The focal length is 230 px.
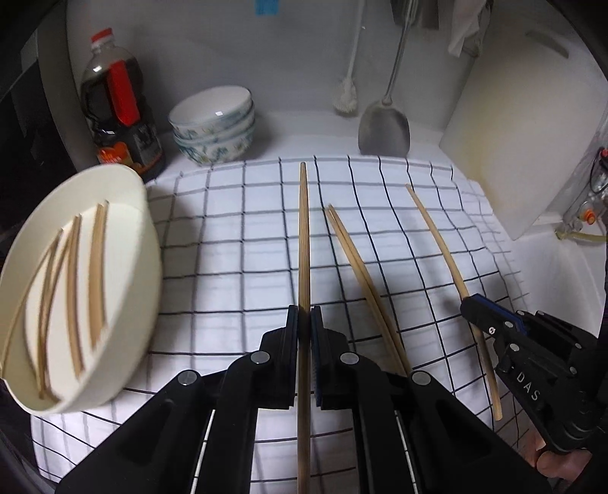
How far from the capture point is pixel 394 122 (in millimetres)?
297

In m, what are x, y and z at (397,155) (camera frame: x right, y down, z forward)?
(0.148, -0.157, 0.325)

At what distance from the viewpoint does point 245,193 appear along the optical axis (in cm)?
27.1

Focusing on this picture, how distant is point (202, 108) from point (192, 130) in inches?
2.70

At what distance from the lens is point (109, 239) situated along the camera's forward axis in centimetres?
20.0

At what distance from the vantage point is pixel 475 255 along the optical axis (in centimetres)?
25.4

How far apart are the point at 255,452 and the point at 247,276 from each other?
16.3cm

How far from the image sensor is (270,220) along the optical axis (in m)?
0.260

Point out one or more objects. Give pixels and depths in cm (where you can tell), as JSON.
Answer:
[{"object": "white cutting board", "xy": [513, 133]}, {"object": "brush", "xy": [346, 95], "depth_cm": 31.6}, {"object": "cream oval bowl", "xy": [144, 243], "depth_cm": 14.9}, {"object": "checked cloth", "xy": [236, 266], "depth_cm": 22.5}, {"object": "wooden chopstick", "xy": [303, 236]}, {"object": "dark sauce bottle", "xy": [122, 110]}]

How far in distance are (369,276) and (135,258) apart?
206 millimetres

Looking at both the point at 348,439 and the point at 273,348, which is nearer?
the point at 273,348

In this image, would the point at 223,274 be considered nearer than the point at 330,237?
Yes

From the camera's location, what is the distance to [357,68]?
0.285 m

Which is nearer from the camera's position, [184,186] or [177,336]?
[177,336]

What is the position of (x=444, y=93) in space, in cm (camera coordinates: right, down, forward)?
(28.3, -32.3, 32.2)

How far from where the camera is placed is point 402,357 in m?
0.185

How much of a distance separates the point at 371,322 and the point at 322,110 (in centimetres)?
34.9

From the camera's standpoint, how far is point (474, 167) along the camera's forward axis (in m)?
0.339
